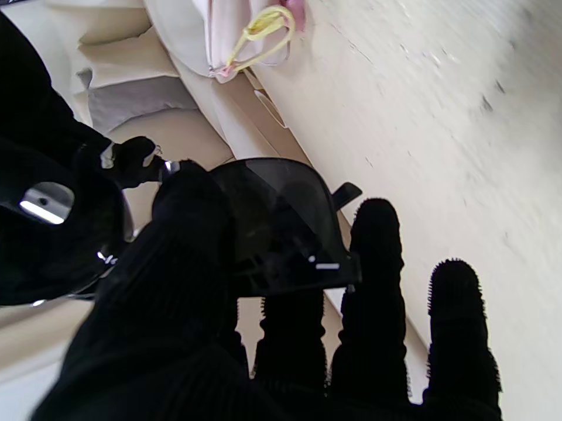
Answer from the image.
Query: the school bag at (220, 35) further from lens than the sunglasses at (285, 228)
Result: Yes
Query: How much distance separates the camera from the point at (17, 125)? Measure in cm. Number only.
Result: 16.6
Query: From this vantage point, how far off is the point at (522, 396)? Measure in cm. Number only.
Result: 26.4
Query: Where along the depth axis is the point at (533, 218), counting from the camera? Measure in cm. Number only.
Result: 17.4
Query: depth of the point at (132, 69)
Measure in cm. Number only.
Result: 72.9
Query: need distance the school bag at (220, 35) to the point at (522, 396)
Measure in cm. Number only.
Result: 46.9
